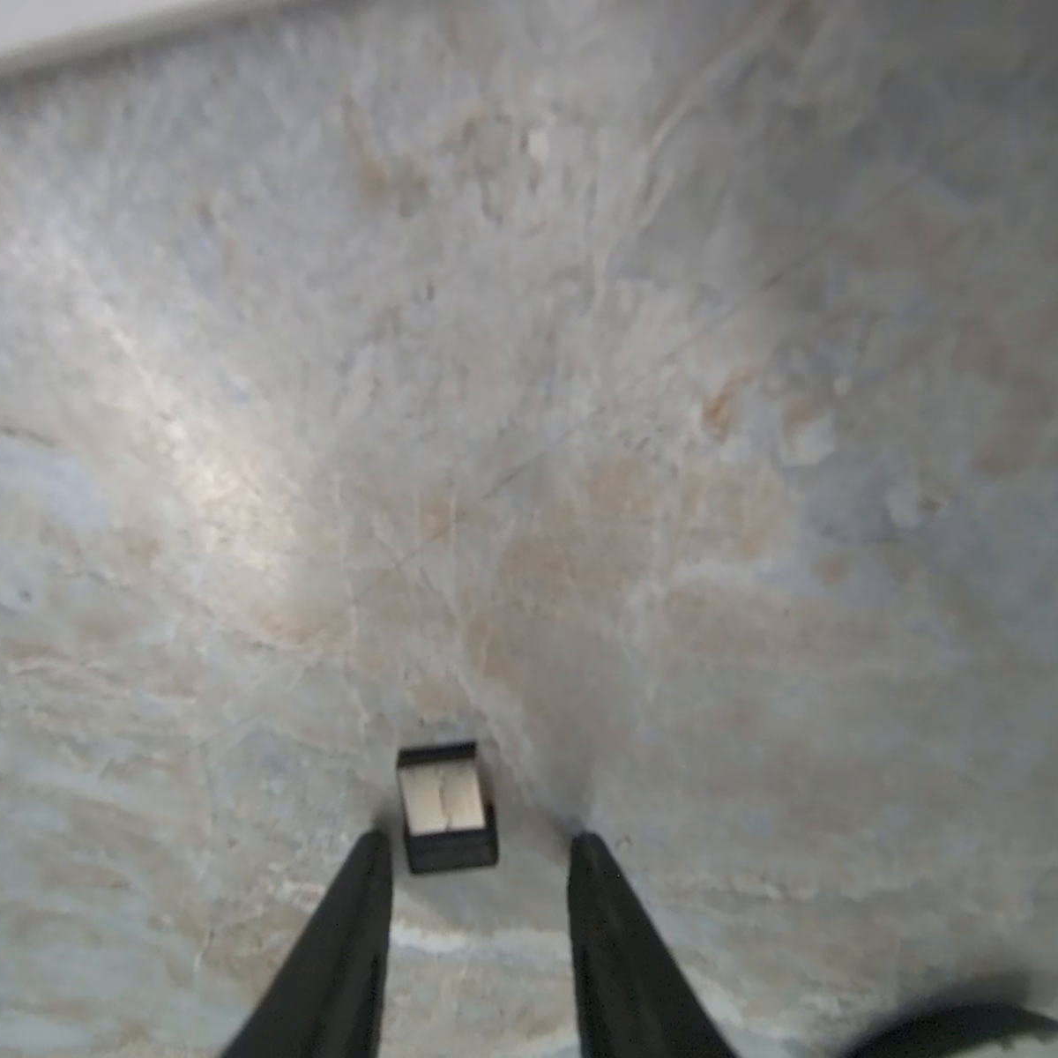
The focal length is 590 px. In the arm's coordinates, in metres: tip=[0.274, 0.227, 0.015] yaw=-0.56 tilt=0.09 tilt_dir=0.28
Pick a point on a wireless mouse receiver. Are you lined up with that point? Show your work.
Wireless mouse receiver: pixel (445, 808)
Spot straight below the gripper: (489, 867)
Error right in the picture ≈ -0.007 m
Error up in the picture ≈ 0.011 m
Picture right, in the arm's axes = (cos(yaw), sin(yaw)) = (cos(-0.56), sin(-0.56)) = (0.847, -0.531)
Picture up, in the arm's axes = (-sin(yaw), cos(yaw)) = (0.531, 0.847)
Move = error right × picture right + error up × picture up = -0.007 × (0.847, -0.531) + 0.011 × (0.531, 0.847) = (0.000, 0.013) m
Target = tip + move = (0.274, 0.227) + (0.000, 0.013) = (0.274, 0.240) m
Length of the move = √(0.000² + 0.013²) = 0.013 m
Lined up (within 0.02 m)? 0.013 < 0.02, so yes
